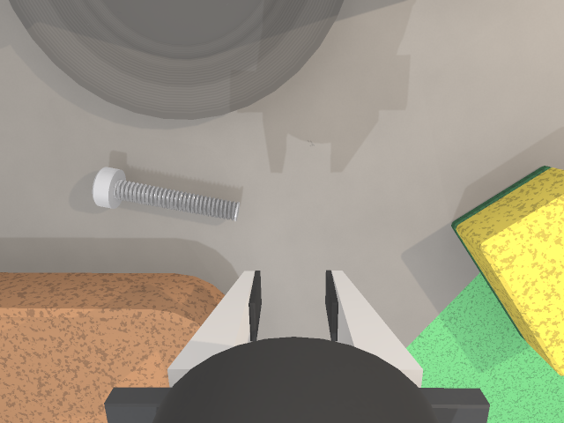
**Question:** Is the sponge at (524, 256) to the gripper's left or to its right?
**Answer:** right

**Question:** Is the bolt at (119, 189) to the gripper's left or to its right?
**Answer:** left

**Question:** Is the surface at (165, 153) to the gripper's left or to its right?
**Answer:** left

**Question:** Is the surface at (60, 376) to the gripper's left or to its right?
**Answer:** left

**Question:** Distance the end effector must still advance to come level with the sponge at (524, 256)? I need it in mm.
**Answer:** 37 mm

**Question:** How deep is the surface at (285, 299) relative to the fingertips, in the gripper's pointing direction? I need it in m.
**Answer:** 0.08 m

